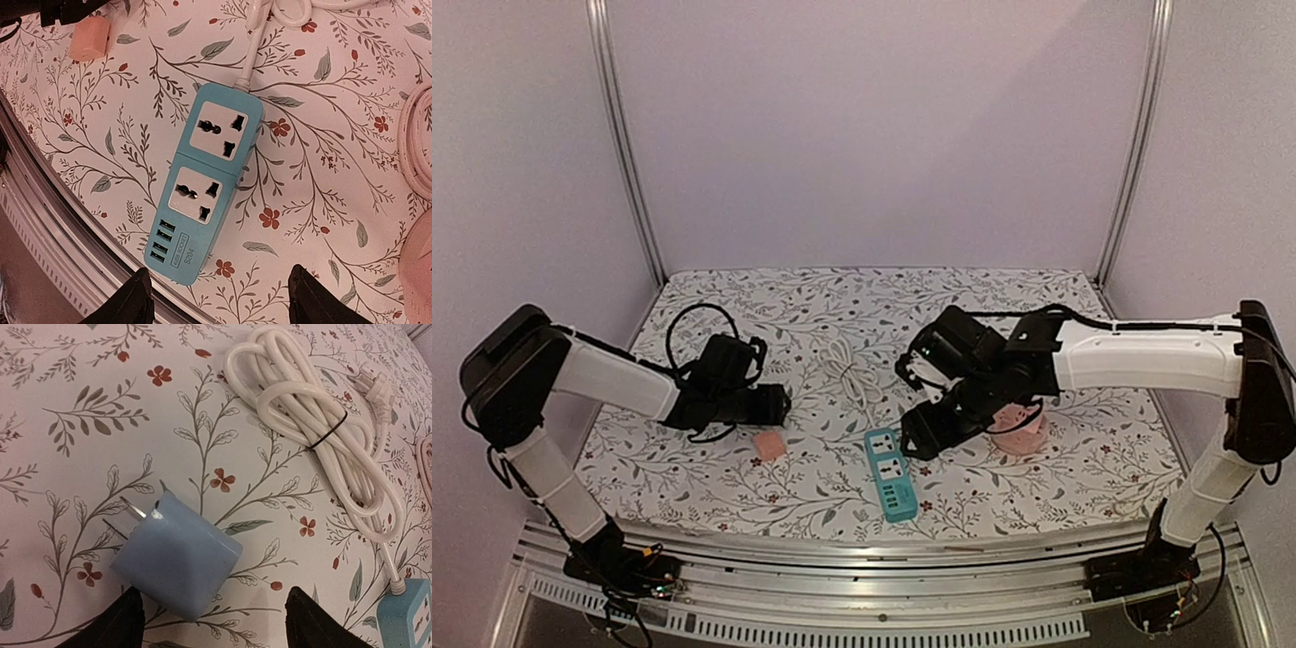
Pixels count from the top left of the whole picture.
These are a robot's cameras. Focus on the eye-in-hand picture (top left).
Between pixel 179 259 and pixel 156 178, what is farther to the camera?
pixel 156 178

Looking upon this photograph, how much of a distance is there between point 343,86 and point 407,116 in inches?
2.60

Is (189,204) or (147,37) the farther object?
(147,37)

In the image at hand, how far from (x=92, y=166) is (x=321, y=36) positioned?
0.843 ft

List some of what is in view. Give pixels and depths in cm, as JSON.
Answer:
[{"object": "turquoise power strip", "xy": [210, 183], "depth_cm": 16.0}]

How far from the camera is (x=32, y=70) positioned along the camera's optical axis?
0.827 feet

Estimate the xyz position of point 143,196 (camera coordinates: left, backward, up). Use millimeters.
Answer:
(70, -208, -33)

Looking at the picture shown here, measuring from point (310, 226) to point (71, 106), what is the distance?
0.920 feet

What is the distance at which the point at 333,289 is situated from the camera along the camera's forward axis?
17.0 cm

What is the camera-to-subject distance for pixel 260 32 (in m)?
0.175

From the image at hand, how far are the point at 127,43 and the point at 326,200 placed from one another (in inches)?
9.49

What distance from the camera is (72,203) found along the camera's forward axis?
0.234 m

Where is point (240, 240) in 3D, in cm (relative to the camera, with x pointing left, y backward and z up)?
(-2.0, -18.8, -6.8)

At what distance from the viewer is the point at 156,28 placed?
0.199 meters

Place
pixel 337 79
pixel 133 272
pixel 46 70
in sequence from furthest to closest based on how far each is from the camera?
1. pixel 46 70
2. pixel 133 272
3. pixel 337 79

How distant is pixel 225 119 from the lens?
156 millimetres

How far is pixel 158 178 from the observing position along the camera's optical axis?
0.667 feet

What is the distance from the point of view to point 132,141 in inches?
8.23
